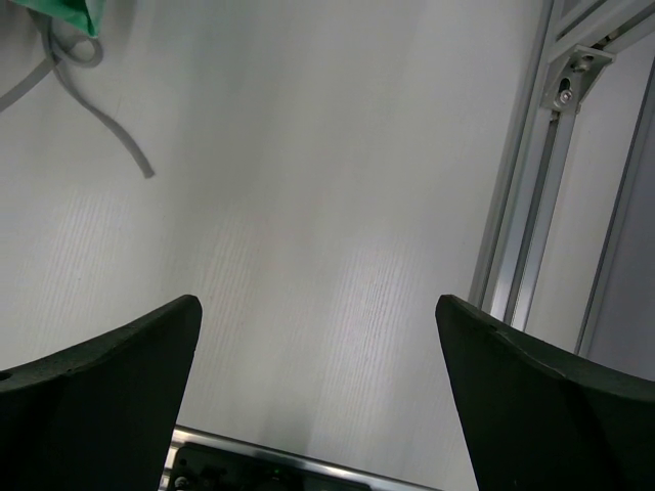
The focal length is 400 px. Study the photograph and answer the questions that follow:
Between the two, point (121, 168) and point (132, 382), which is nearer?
point (132, 382)

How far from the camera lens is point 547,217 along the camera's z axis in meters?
0.366

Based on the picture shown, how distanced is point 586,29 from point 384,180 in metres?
0.200

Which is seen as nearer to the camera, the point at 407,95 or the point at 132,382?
the point at 132,382

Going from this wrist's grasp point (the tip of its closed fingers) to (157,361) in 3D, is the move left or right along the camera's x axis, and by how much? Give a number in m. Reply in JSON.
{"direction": "left", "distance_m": 0.044}

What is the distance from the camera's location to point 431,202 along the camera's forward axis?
39.8cm

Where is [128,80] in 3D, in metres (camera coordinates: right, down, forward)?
(-0.193, -0.164, 0.386)

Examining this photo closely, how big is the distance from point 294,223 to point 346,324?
0.112 metres

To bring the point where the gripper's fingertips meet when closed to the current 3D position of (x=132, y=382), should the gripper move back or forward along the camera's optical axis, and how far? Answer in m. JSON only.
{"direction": "back", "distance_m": 0.053}

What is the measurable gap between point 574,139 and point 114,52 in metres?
0.465

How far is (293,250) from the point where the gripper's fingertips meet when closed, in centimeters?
24.7

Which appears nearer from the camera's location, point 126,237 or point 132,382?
point 132,382

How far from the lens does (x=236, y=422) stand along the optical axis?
1.296ft

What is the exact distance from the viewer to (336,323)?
1.301 feet

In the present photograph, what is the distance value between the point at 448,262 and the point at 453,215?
0.047 m

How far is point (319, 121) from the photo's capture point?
0.393 m

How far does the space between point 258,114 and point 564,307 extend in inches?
14.30

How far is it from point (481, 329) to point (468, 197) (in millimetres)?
314

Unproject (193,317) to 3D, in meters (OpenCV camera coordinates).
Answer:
(-0.047, 0.024, 0.141)

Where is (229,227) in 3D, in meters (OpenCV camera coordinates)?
(-0.095, -0.021, 0.392)

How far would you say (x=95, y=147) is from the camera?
0.386 meters

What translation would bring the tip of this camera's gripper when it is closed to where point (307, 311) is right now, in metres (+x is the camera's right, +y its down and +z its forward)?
(-0.016, 0.041, 0.246)

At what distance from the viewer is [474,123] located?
398 mm

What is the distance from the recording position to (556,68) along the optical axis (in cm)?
34.9

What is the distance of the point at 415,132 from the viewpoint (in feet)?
1.299
